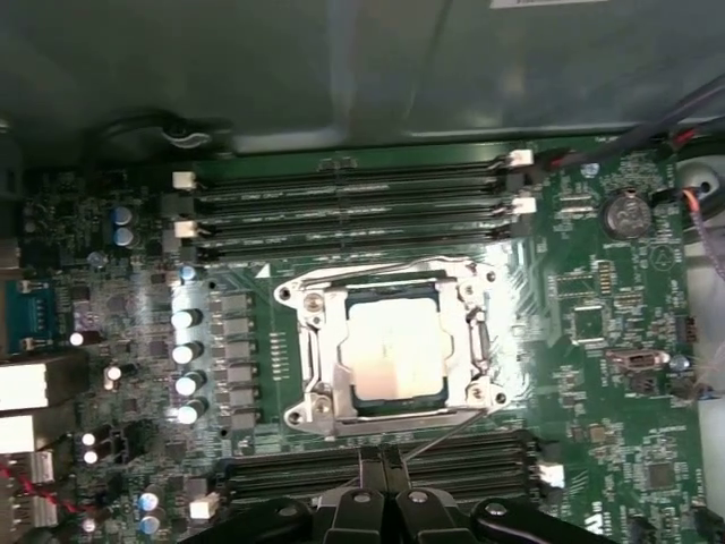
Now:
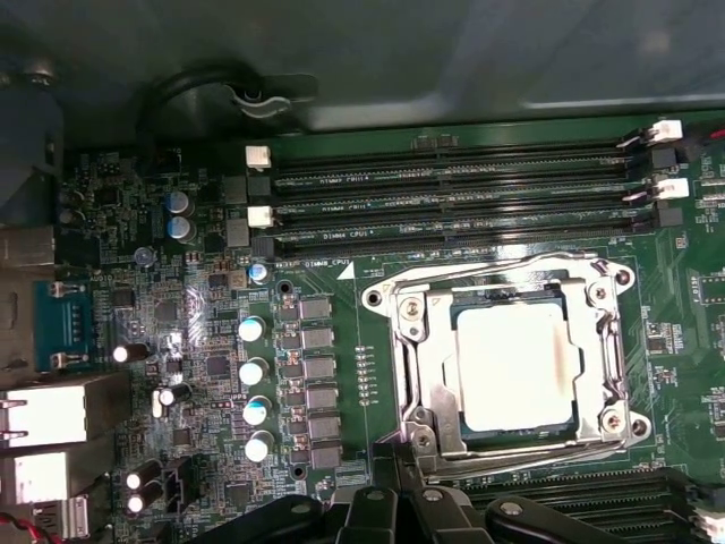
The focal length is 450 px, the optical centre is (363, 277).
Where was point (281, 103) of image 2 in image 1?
[202, 137]
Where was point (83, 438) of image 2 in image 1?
[44, 404]
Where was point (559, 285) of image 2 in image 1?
[435, 283]
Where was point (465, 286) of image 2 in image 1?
[358, 283]
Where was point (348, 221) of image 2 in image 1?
[264, 230]
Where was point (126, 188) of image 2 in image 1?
[81, 203]
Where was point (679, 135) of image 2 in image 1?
[529, 162]
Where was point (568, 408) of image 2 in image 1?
[440, 382]
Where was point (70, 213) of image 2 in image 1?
[34, 223]
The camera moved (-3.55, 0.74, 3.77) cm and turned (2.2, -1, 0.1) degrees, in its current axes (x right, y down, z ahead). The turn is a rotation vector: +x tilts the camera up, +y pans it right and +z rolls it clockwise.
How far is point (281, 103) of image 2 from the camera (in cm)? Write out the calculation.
In image 1: (202, 137)
Lens distortion: small
Without the rotation = (202, 137) rotated by (-2.2, 1, -0.1) degrees = (212, 157)
Disparity in x = 212 − 281 = -69 px
Pixels from centre = 212 − 363 = -151 px
Depth = (focal length × move right − pixels from centre × move ahead) ÷ disparity = (450 × (-3.55) − (-151) × 3.77) ÷ (-69) = (-1597.5 − (-569.27)) ÷ (-69) = -1028.23 ÷ (-69) = 14.9 cm
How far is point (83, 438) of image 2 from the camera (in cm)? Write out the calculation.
In image 1: (44, 404)
Lens distortion: small
Without the rotation = (44, 404) rotated by (-2.2, 1, -0.1) degrees = (52, 422)
Disparity in x = 52 − 83 = -31 px
Pixels from centre = 52 − 363 = -311 px
Depth = (focal length × move right − pixels from centre × move ahead) ÷ disparity = (450 × (-3.55) − (-311) × 3.77) ÷ (-31) = (-1597.5 − (-1172.47)) ÷ (-31) = -425.03 ÷ (-31) = 13.7 cm
